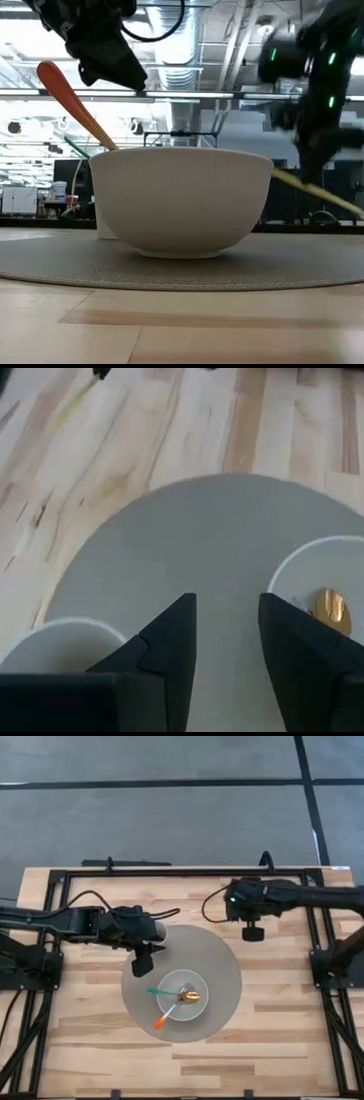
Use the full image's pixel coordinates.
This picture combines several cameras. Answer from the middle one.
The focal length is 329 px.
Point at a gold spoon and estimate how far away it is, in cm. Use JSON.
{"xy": [330, 609], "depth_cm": 28.5}
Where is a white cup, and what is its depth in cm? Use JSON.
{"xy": [62, 641], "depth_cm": 19.0}
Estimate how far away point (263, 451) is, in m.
0.408
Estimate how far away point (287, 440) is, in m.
0.421
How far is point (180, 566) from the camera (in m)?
0.325
